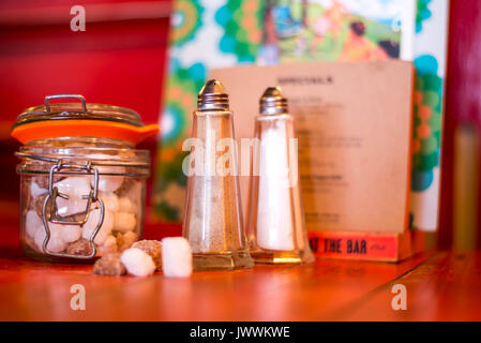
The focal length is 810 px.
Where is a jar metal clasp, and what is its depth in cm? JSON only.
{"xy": [65, 196], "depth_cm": 47.7}
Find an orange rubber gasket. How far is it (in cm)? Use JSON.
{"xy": [83, 130], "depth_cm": 48.4}
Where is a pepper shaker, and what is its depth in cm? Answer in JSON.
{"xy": [213, 187], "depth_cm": 48.4}
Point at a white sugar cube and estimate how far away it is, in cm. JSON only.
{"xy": [176, 257], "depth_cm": 44.9}
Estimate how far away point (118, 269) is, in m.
0.450
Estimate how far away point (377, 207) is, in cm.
56.3
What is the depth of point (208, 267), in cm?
47.4
